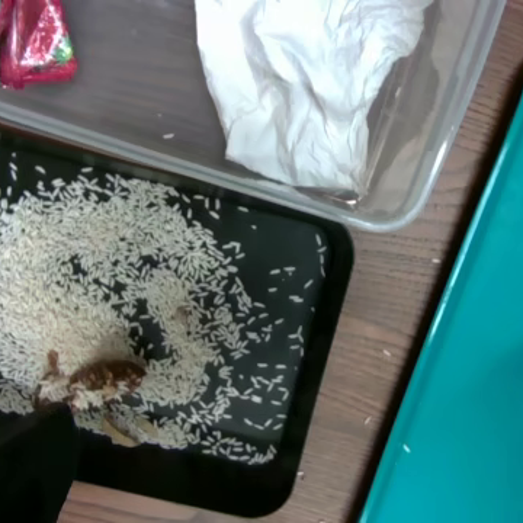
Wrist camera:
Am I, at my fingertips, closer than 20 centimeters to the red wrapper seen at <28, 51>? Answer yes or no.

No

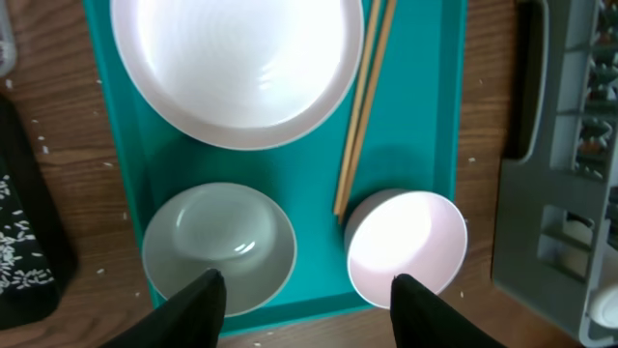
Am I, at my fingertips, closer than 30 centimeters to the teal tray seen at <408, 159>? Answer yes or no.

Yes

